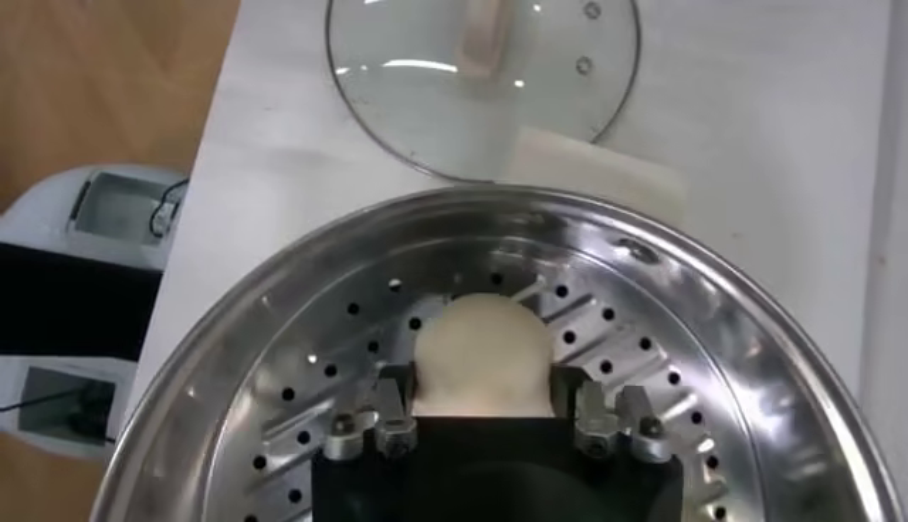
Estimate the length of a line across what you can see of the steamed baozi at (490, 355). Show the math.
Actual size ≈ 7.0 cm
Opposite edges: (414, 355), (552, 355)
Apparent size = 552 - 414 = 138 px
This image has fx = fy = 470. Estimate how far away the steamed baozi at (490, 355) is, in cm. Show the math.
Depth = focal length · actual size / apparent size = 470 · 7.0 / 138 = 23.8 cm
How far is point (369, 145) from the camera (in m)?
0.407
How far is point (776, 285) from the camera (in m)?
0.399
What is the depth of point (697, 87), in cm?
42.0
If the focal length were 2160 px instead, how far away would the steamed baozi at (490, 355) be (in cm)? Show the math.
Depth = focal length · actual size / apparent size = 2160 · 7.0 / 138 = 109.6 cm
